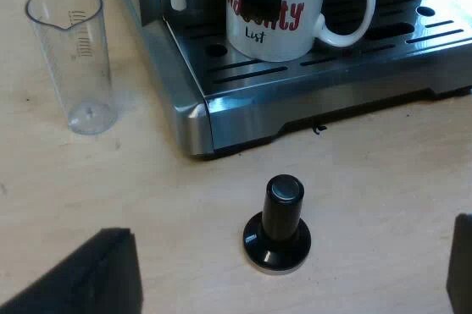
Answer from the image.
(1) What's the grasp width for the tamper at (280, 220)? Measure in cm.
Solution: about 4.3 centimeters
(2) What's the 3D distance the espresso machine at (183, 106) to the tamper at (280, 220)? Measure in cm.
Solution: about 12.3 centimeters
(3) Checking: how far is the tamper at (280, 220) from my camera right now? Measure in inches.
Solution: about 13.2 inches
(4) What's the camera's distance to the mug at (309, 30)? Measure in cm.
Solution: about 42.7 centimeters
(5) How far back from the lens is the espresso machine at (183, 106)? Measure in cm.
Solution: about 39.4 centimeters
